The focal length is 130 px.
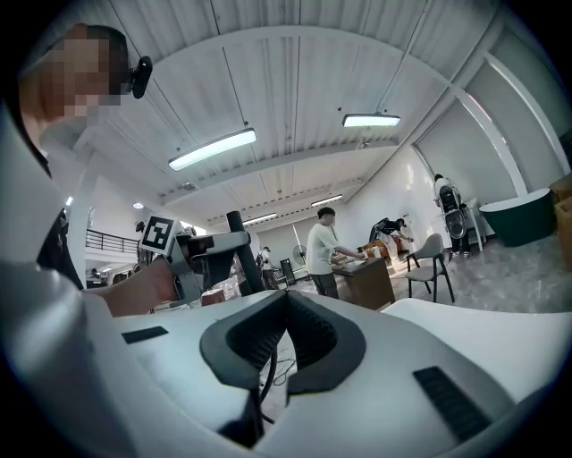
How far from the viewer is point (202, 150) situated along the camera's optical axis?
140.0 cm

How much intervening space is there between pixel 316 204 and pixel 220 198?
308.0 cm

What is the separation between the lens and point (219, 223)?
13.807 ft

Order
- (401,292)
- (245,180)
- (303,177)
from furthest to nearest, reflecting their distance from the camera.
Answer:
(303,177)
(245,180)
(401,292)

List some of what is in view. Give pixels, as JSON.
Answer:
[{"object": "hose", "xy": [270, 376]}]

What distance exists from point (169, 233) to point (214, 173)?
265.1 cm

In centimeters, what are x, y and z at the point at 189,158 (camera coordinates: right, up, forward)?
(-123.2, 85.6, 142.5)

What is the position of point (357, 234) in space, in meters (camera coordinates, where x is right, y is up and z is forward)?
(3.106, -0.406, 5.439)

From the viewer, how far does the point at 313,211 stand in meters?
5.211

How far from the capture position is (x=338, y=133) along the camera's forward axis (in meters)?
2.185

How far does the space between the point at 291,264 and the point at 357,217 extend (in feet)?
11.062

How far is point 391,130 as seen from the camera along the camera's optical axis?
2209 mm

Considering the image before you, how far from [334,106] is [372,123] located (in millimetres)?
664

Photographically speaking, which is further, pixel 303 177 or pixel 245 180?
pixel 303 177

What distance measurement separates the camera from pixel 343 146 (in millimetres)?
2479

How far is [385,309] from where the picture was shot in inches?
28.01

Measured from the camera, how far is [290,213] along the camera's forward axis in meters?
5.047

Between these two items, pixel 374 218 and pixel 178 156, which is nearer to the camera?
pixel 178 156
